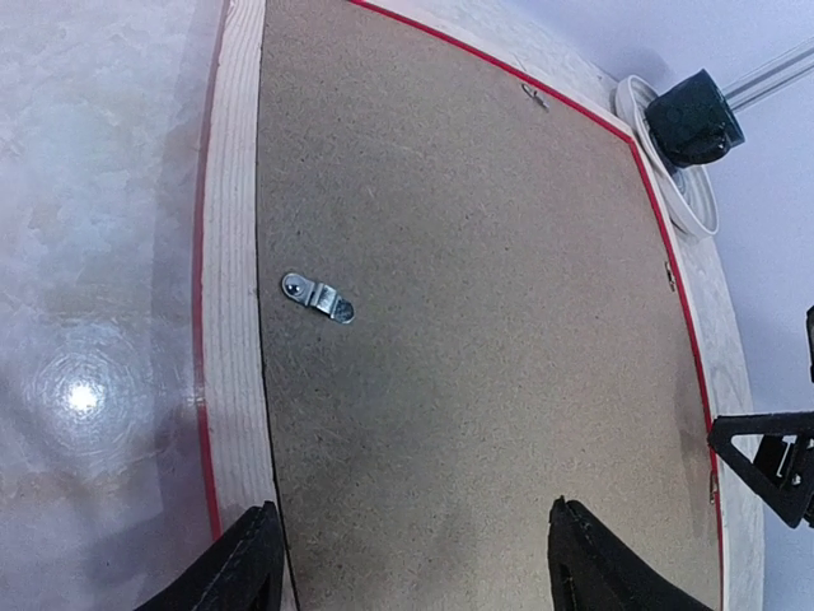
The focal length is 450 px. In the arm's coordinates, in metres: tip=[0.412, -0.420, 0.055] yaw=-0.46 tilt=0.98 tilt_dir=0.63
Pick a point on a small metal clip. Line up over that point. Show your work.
Small metal clip: at (309, 293)
Going straight down, the gripper lands at: (342, 516)
Gap right in the picture ~ -0.014 m
Gap up in the picture ~ 0.068 m
Picture right, in the arm's axes = (cos(yaw), sin(yaw)) = (cos(-0.46), sin(-0.46)) = (0.896, -0.444)
Picture up, in the arm's axes = (-sin(yaw), cos(yaw)) = (0.444, 0.896)
Move = gap right * picture right + gap up * picture up = -0.014 * (0.896, -0.444) + 0.068 * (0.444, 0.896) = (0.018, 0.067) m
New position = tip + move = (0.412, -0.420) + (0.018, 0.067) = (0.430, -0.353) m
Length of the move = sqrt(0.018**2 + 0.067**2) = 0.069 m
Already lined up (within 0.02 m)? 0.069 >= 0.02, so no
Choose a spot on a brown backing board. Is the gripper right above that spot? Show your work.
Brown backing board: at (510, 372)
Going straight down, the gripper lands at: (342, 516)
Gap right in the picture ~ 0.072 m
Gap up in the picture ~ 0.053 m
Picture right, in the arm's axes = (cos(yaw), sin(yaw)) = (cos(-0.46), sin(-0.46)) = (0.896, -0.444)
Picture up, in the arm's axes = (-sin(yaw), cos(yaw)) = (0.444, 0.896)
Move = gap right * picture right + gap up * picture up = 0.072 * (0.896, -0.444) + 0.053 * (0.444, 0.896) = (0.088, 0.016) m
New position = tip + move = (0.412, -0.420) + (0.088, 0.016) = (0.500, -0.404) m
Length of the move = sqrt(0.088**2 + 0.016**2) = 0.089 m
Lined up (within 0.02 m)? 0.089 >= 0.02, so no
